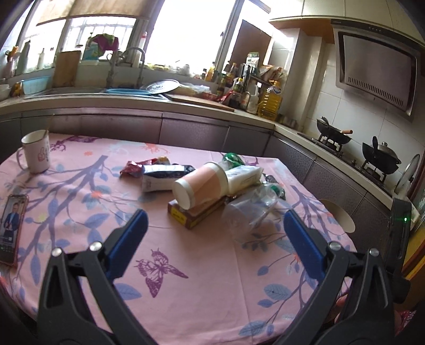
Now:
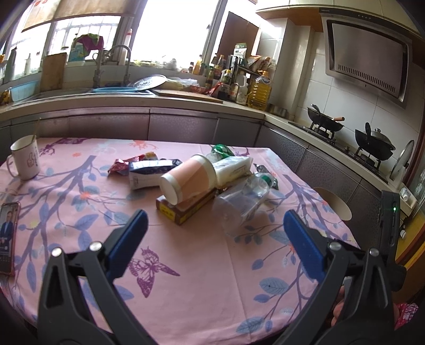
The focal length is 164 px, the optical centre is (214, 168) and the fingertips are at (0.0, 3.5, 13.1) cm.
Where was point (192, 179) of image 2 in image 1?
[205, 186]
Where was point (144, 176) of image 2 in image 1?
[157, 180]
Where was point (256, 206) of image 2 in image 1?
[264, 215]
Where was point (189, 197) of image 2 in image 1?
[201, 203]
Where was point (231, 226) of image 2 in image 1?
[240, 232]
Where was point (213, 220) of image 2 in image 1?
[223, 226]
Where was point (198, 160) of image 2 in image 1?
[212, 168]
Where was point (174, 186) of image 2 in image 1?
[188, 191]
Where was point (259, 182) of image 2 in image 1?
[267, 192]
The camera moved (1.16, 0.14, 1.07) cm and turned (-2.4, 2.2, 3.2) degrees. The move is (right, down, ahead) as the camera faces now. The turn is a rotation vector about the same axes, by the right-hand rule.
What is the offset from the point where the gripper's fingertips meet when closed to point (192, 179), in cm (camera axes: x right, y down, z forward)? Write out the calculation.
In image 1: (205, 186)
Lens distortion: small
Corrected for the turn = (205, 186) rotated by (2.4, -2.2, -3.2) degrees = (200, 180)
Shift in x = 200 − 192 = 8 px, too small to triangulate
Depth by eye ≈ 26.4 cm
Right of the camera ≈ -3.7 cm
Down from the camera ≈ 1.9 cm
Offset = (right, down, depth) − fingertips = (-3.7, 1.9, 26.4) − (0.0, 3.5, 13.1) = (-3.7, -1.6, 13.3) cm
Between the fingers? no
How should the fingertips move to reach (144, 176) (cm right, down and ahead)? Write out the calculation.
In image 1: (157, 180)
Lens distortion: small
Corrected for the turn = (157, 180) rotated by (2.4, -2.2, -3.2) degrees = (151, 177)
Shift in x = 151 − 144 = 7 px, too small to triangulate
Depth by eye ≈ 30.0 cm
Right of the camera ≈ -13.8 cm
Down from the camera ≈ 1.7 cm
Offset = (right, down, depth) − fingertips = (-13.8, 1.7, 30.0) − (0.0, 3.5, 13.1) = (-13.8, -1.8, 16.9) cm
Between the fingers? no
